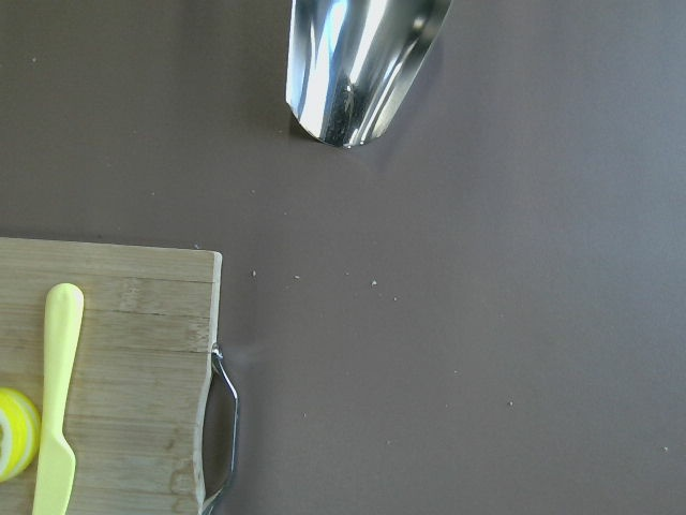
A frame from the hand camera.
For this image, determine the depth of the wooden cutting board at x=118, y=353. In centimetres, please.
around 31.3 cm
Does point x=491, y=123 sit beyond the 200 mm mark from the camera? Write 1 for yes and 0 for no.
1
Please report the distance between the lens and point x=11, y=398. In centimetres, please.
around 30.2 cm
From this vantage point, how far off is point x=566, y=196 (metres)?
around 0.335 m
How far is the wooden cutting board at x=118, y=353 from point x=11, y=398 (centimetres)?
around 6.8 cm
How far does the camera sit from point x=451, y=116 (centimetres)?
around 33.6 cm
